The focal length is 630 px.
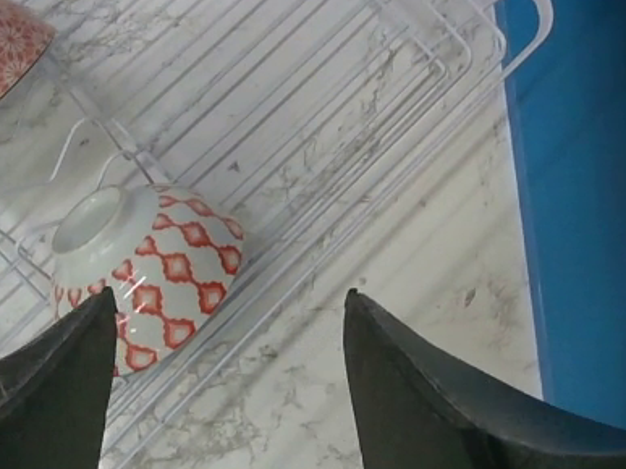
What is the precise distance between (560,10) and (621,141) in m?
0.107

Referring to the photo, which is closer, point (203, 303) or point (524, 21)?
point (203, 303)

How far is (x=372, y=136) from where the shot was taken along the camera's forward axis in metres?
0.458

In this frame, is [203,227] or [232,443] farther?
[232,443]

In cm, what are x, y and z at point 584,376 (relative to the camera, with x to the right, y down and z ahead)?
(19.1, 10.0, 47.5)

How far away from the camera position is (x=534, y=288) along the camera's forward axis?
47.7cm

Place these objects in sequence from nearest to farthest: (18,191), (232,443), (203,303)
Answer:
1. (203,303)
2. (18,191)
3. (232,443)

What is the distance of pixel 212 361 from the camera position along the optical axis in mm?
421

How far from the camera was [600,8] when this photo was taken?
0.495 metres

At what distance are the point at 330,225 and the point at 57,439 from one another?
356mm

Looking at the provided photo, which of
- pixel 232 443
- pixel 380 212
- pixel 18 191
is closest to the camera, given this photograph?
pixel 18 191

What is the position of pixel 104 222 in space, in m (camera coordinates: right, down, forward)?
(-0.104, -0.006, 0.305)

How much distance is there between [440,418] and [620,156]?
0.467 m

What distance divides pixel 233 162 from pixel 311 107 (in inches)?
2.69

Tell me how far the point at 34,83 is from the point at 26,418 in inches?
14.64

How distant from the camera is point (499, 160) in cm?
48.2

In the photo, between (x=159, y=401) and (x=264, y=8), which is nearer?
(x=159, y=401)

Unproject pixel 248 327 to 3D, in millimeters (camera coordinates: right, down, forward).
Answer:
(-44, 63, 428)

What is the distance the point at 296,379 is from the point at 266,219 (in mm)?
111

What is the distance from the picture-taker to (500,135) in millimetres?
483

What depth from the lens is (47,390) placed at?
0.092 m

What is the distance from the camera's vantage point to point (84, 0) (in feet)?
1.349

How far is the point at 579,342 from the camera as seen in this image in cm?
47.6
